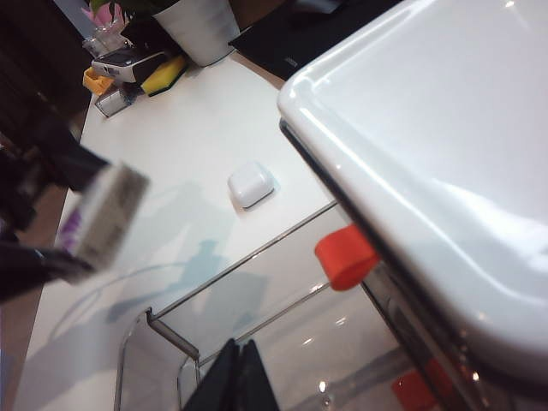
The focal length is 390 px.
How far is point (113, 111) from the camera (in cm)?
95.1
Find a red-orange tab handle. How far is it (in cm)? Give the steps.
Pixel: (347, 257)
Edge pixels: (335, 231), (360, 282)
Span in the image = √((360 − 335)² + (282 − 231)²) = 57 px
True span ≈ 1.6 cm
Depth = focal length × true span / span in the image = 390 × 1.6 / 57 = 10.9 cm
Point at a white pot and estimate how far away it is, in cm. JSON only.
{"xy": [202, 26], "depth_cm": 79.2}
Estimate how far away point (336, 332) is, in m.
0.25
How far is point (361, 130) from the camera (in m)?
0.10
